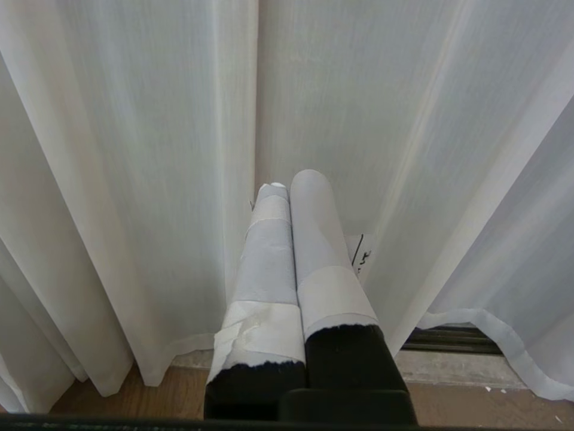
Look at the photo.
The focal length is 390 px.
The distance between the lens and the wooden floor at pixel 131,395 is 78.9 centimeters.
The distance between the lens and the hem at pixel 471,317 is 91.2 centimeters.
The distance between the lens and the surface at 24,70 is 34.2 centimeters.
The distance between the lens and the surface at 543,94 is 38.0 centimeters.
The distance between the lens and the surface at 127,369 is 80.9 centimeters.
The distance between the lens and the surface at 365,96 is 43.0 centimeters.
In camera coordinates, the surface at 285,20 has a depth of 36.1 centimeters.
